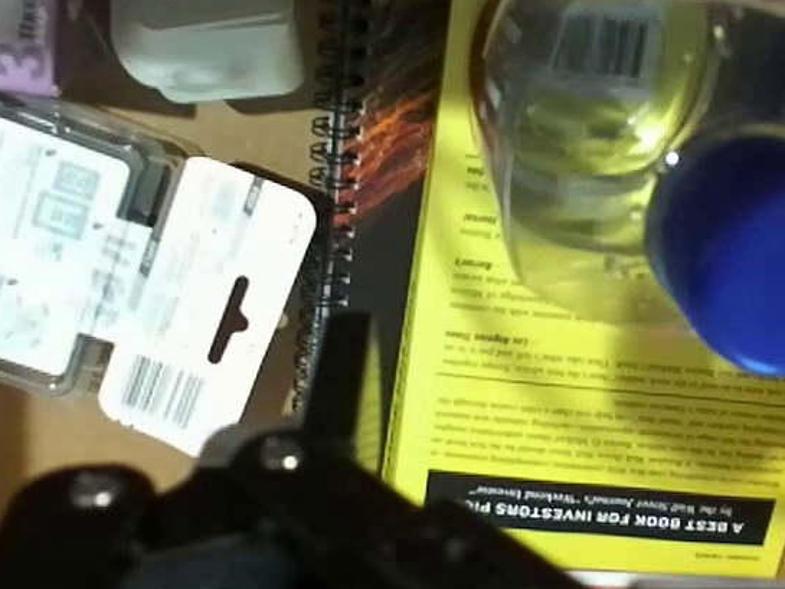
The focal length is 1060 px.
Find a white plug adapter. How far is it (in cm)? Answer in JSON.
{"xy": [206, 29], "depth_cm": 28.1}
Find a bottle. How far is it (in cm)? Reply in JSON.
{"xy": [673, 111], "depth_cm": 17.5}
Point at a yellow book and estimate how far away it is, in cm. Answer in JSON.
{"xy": [576, 425], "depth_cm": 35.0}
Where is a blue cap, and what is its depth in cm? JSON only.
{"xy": [775, 241], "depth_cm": 13.6}
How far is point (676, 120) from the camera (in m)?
0.175
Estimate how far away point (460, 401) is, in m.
0.345
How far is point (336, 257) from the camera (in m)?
0.357
